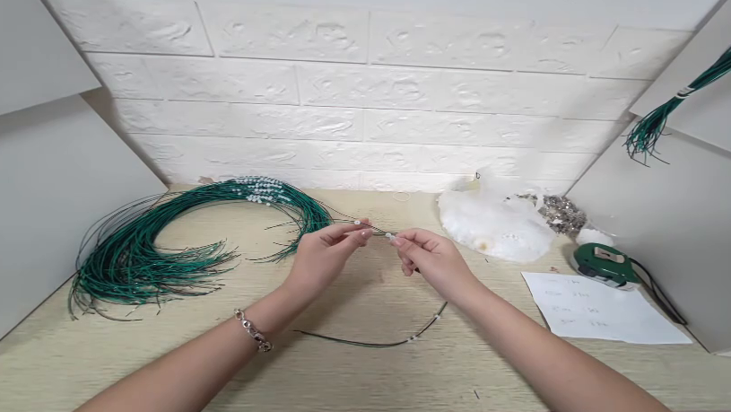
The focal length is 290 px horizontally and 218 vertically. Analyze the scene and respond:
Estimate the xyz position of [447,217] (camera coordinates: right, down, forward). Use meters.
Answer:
(0.132, 0.024, 0.457)

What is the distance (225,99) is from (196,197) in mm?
215

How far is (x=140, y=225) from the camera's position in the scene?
0.432 meters

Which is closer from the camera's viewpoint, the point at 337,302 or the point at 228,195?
the point at 337,302

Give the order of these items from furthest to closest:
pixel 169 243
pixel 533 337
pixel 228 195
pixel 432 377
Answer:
pixel 228 195 → pixel 169 243 → pixel 432 377 → pixel 533 337

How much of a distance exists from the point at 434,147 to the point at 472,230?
19.2cm

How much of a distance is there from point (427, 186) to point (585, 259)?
0.925 feet

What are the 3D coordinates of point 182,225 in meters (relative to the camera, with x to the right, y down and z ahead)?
(-0.281, 0.038, 0.452)

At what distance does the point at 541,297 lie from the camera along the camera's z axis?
36.8 cm

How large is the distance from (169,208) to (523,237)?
55.1 cm

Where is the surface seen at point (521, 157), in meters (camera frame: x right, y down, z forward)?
(0.276, -0.115, 0.492)

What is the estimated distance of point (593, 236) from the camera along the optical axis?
44.0 centimetres

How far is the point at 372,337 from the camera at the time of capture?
1.045 ft

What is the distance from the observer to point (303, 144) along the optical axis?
47.2 cm

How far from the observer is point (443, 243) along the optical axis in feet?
1.020

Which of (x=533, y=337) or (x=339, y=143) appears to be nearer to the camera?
(x=533, y=337)

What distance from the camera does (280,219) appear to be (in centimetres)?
45.2

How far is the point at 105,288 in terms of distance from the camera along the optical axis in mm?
352

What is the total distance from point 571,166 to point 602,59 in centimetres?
23.5

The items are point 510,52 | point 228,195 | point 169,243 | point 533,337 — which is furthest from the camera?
point 228,195

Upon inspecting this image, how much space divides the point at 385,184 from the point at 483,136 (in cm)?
20.3

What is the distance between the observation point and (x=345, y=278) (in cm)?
38.2

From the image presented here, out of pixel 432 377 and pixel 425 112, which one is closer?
pixel 432 377
